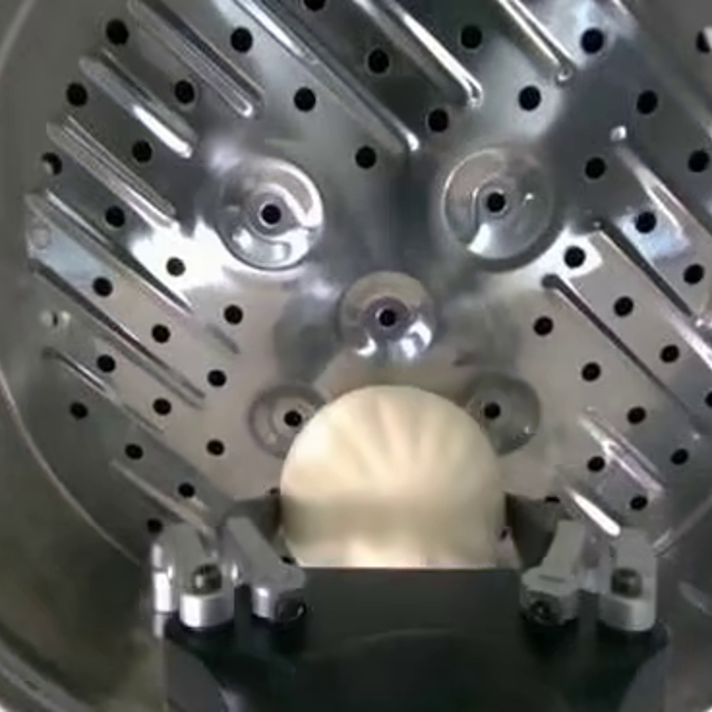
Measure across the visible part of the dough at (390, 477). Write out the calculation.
True size ≈ 7.9 cm
Endpoints: (283, 477), (500, 477)
Apparent size = 500 - 283 = 217 px
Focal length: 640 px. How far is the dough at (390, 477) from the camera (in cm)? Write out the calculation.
Depth = focal length × true size / apparent size = 640 × 7.9 / 217 = 23.3 cm
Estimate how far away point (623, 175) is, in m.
0.196
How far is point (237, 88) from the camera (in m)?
0.189
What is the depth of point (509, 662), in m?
0.133
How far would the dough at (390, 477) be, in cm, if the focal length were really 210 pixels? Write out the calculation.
Depth = focal length × true size / apparent size = 210 × 7.9 / 217 = 7.6 cm
